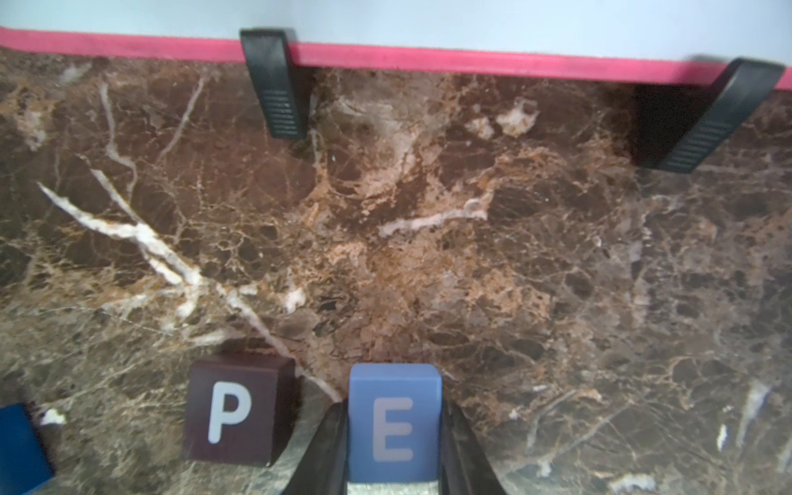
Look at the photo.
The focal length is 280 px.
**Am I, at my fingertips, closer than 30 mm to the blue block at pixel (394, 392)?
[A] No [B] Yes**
B

